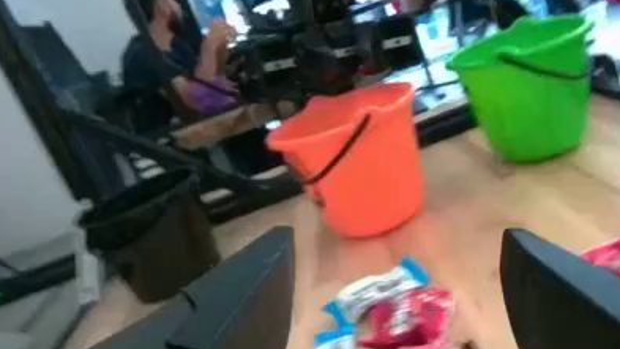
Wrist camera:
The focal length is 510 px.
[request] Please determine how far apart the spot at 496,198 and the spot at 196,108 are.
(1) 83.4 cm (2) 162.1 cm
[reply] (2) 162.1 cm
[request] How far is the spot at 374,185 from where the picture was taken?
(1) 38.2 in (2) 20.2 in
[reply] (2) 20.2 in
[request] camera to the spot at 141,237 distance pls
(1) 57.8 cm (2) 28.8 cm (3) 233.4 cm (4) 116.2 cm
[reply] (1) 57.8 cm
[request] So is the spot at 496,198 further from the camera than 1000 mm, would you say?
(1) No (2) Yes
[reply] (1) No
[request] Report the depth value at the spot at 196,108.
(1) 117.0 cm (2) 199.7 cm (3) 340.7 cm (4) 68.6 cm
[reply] (2) 199.7 cm
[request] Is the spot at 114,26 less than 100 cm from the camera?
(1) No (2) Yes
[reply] (1) No
